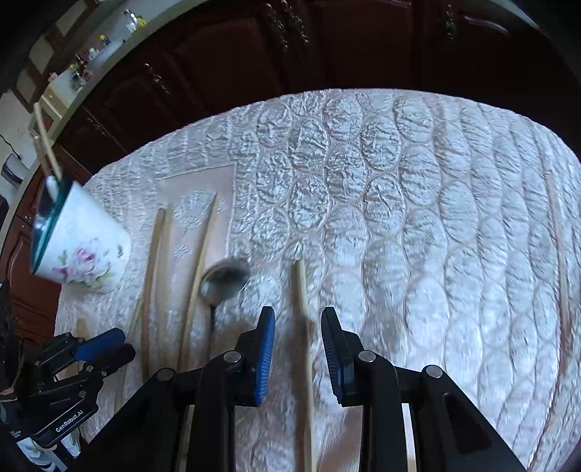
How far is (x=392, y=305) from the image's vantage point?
0.419ft

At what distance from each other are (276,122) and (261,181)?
0.171ft

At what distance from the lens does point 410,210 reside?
137 mm

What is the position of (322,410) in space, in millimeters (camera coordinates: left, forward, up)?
(-18, 113, -92)

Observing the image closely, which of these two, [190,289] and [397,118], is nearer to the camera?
[397,118]

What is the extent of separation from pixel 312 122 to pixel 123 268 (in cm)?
25.6

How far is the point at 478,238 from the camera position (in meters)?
0.117

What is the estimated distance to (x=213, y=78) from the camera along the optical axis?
468 millimetres

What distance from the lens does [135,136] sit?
0.639 meters

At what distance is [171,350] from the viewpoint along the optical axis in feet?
0.507

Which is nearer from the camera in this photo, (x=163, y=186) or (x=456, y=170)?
(x=456, y=170)

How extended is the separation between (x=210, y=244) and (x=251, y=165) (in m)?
0.074

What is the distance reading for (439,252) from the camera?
126 mm

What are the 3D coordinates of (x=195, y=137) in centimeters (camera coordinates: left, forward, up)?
(9.6, 18.4, 12.0)

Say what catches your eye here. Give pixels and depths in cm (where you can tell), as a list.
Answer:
- round table [436,218]: 13.0 cm
- spoon [223,280]: 16.5 cm
- holder [80,247]

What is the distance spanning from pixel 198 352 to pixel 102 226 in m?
0.178

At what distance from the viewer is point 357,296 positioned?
13.7 cm

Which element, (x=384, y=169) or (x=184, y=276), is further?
(x=184, y=276)
